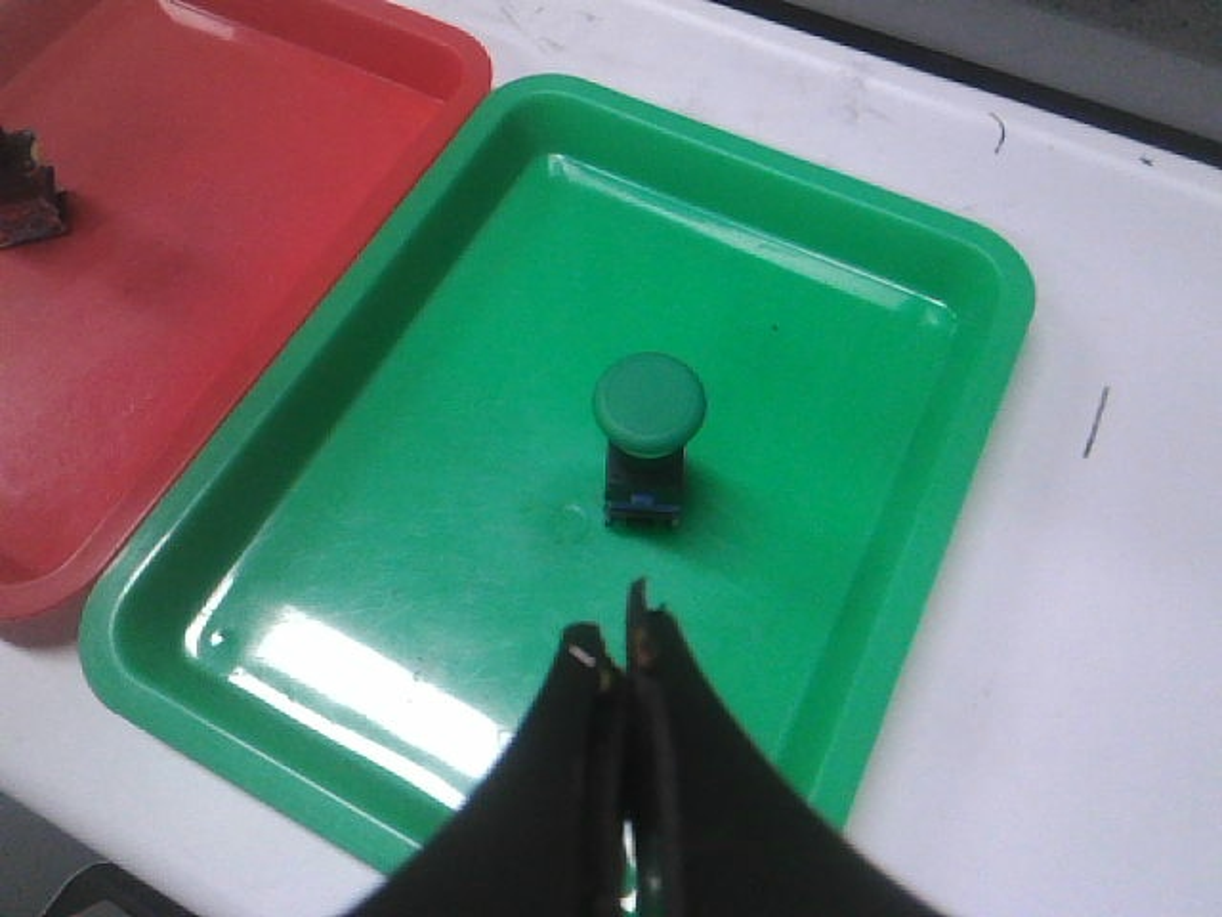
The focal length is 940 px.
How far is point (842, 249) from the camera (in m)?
0.426
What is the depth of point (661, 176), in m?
0.445
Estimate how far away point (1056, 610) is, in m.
0.356
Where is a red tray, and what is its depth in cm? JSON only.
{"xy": [231, 142], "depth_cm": 46.5}
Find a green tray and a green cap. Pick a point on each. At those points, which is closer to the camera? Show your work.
Green tray: at (337, 610), depth ≈ 35.4 cm
Green cap: at (652, 402), depth ≈ 31.1 cm
Comparison: 31.1 < 35.4
Answer: green cap
